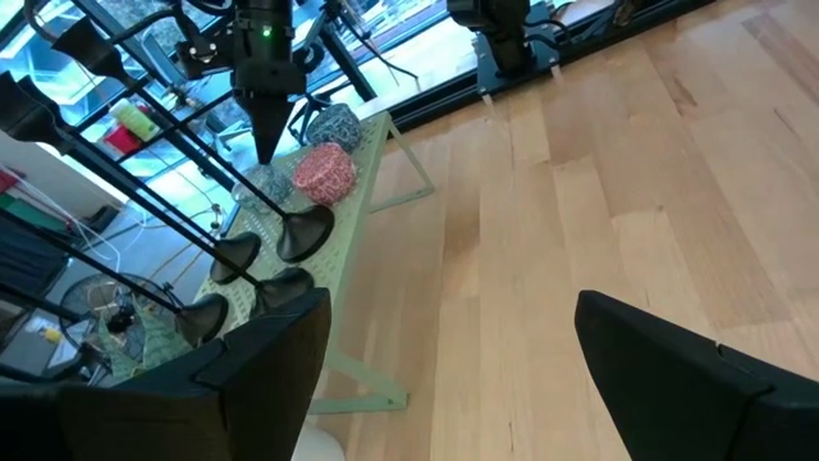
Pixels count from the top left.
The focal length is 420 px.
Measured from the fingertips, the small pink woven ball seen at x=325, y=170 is 12.7 inches away.
